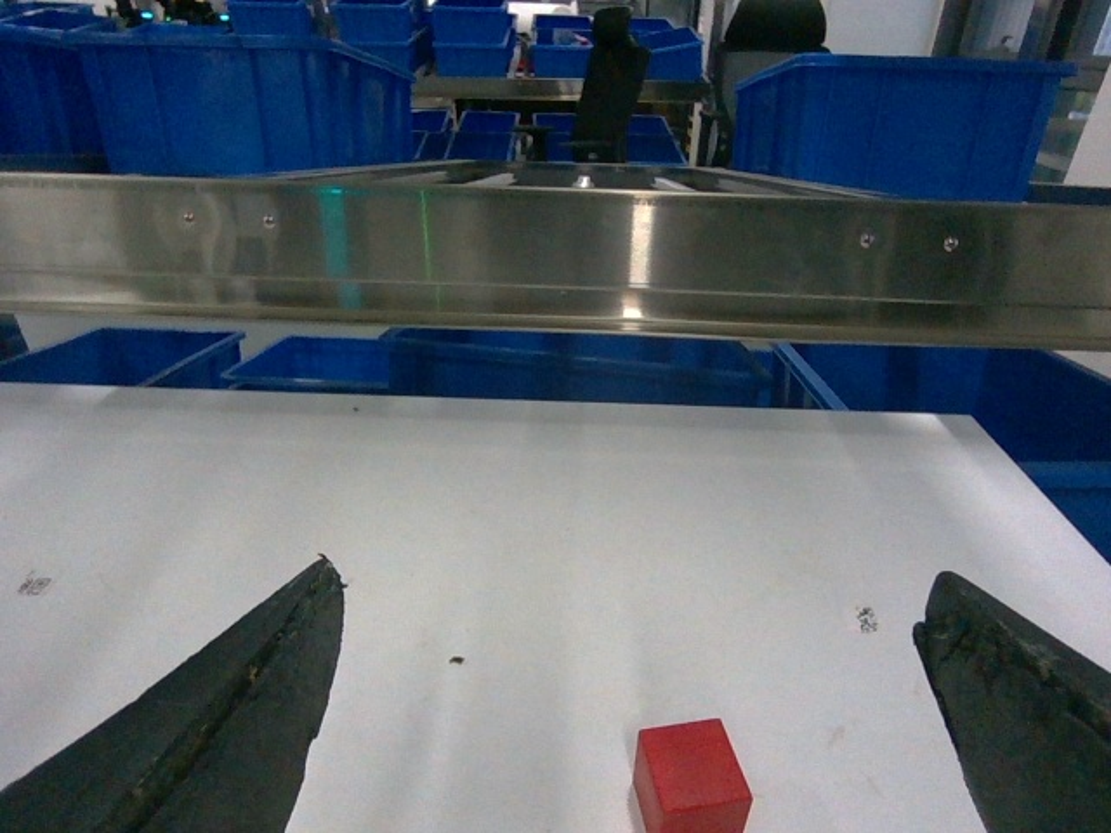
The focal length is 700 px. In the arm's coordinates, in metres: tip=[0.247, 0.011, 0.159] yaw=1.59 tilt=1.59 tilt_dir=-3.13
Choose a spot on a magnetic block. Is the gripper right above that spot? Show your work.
Magnetic block: pixel (693, 774)
Spot straight below the gripper: below the image
Error right in the image ≈ 0.039 m
Error up in the image ≈ 0.086 m
Image right, in the arm's axes = (cos(yaw), sin(yaw)) = (cos(1.59), sin(1.59)) = (-0.019, 1.000)
Image up, in the arm's axes = (-sin(yaw), cos(yaw)) = (-1.000, -0.019)
Move = error right · image right + error up · image up = 0.039 · (-0.019, 1.000) + 0.086 · (-1.000, -0.019) = (-0.087, 0.037) m
Goal = tip + move = (0.247, 0.011) + (-0.087, 0.037) = (0.160, 0.048) m
Length of the move = √((-0.087)² + 0.037²) = 0.095 m
Lined up (within 0.02 m)? 0.095 ≥ 0.02, so no
